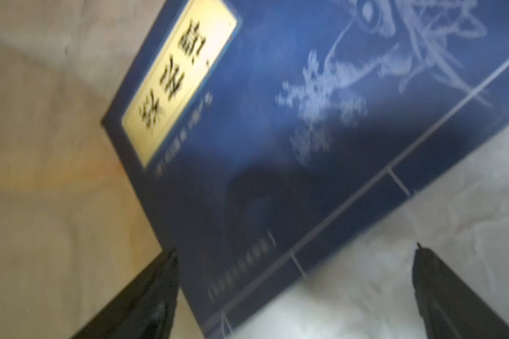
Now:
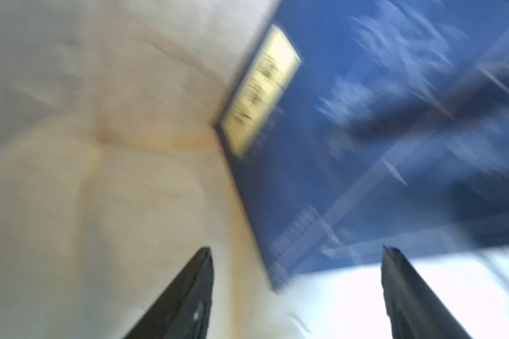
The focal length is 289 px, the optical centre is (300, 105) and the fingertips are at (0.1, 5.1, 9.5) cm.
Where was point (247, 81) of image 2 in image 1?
[156, 63]
